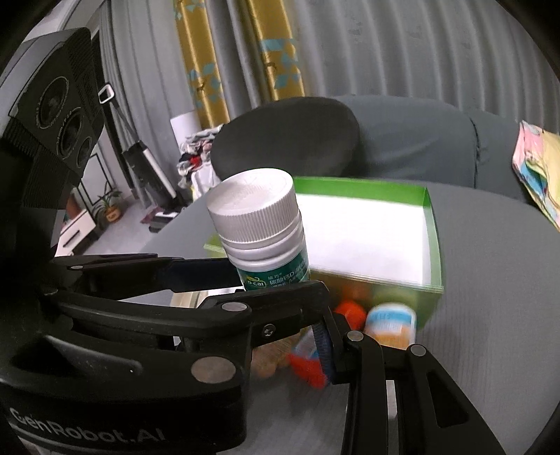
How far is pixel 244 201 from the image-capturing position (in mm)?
80

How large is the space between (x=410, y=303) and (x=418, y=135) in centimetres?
48.5

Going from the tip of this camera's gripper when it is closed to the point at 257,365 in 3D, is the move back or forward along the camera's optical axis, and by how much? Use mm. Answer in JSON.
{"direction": "forward", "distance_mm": 37}

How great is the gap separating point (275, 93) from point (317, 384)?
108.4 cm

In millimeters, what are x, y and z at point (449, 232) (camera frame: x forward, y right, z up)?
(280, 290, 12)

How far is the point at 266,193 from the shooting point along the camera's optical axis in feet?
0.263

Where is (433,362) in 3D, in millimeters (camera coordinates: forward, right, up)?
(55, 57, -45)

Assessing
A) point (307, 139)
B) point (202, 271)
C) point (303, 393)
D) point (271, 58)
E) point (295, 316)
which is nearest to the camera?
point (295, 316)

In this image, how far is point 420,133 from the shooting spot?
422mm

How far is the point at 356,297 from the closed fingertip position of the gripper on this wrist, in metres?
0.097

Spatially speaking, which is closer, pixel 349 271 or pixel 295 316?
pixel 295 316

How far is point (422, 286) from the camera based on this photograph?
149mm

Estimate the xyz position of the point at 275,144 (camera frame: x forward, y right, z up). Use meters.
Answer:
(0.466, -0.005, 0.221)

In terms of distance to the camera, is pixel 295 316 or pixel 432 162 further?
pixel 432 162

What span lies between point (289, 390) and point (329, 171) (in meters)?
0.366

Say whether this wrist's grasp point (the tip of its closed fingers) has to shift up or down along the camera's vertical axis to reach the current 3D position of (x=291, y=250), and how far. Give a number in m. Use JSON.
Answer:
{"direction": "up", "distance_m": 0.032}

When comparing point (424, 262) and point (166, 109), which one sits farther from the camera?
point (166, 109)

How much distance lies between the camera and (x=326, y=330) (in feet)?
0.277

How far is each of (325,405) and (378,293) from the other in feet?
0.372

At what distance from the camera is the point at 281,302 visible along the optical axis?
7.3 cm

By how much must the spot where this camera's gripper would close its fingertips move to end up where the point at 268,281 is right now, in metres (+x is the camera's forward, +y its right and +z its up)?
(-0.033, -0.005, 0.017)

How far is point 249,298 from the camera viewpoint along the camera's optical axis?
0.064 metres

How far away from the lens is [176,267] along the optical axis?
0.109 metres

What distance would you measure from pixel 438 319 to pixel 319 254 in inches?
7.28

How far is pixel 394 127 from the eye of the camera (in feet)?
1.472

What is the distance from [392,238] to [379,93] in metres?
0.816

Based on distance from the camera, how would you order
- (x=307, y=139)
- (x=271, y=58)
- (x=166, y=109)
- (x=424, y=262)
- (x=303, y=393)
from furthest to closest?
(x=166, y=109) > (x=271, y=58) > (x=307, y=139) > (x=424, y=262) > (x=303, y=393)
